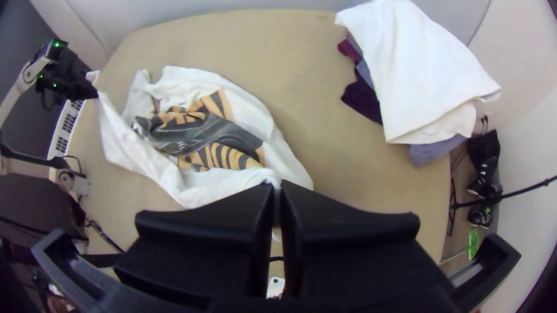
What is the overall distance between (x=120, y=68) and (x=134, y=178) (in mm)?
485

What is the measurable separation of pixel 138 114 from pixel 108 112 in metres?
0.120

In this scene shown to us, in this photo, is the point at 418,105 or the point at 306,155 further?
the point at 306,155

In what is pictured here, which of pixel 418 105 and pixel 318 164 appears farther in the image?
pixel 318 164

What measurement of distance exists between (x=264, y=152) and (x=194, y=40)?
1.463 ft

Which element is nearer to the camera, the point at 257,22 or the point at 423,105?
the point at 423,105

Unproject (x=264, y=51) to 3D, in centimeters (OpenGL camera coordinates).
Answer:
(-3.4, 19.5, -45.2)

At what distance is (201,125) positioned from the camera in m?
0.347

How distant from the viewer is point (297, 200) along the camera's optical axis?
66 mm

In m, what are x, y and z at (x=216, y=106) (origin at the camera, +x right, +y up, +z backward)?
(-0.115, 0.048, -0.355)

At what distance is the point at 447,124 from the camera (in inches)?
8.97

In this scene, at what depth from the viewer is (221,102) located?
1.165 feet

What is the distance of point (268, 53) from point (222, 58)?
12.0 centimetres

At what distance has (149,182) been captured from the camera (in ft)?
1.191

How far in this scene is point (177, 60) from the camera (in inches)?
19.56

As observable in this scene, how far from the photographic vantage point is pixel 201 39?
516mm

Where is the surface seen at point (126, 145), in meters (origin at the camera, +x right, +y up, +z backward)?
(-0.294, -0.024, -0.302)

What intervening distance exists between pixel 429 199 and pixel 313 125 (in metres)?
0.266

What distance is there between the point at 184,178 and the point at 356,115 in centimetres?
33.4

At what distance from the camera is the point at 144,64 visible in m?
0.529

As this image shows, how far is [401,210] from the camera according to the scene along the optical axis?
27.8 cm

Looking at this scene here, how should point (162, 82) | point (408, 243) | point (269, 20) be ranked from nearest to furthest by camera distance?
1. point (408, 243)
2. point (162, 82)
3. point (269, 20)

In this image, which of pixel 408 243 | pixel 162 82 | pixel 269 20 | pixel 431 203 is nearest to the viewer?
pixel 408 243
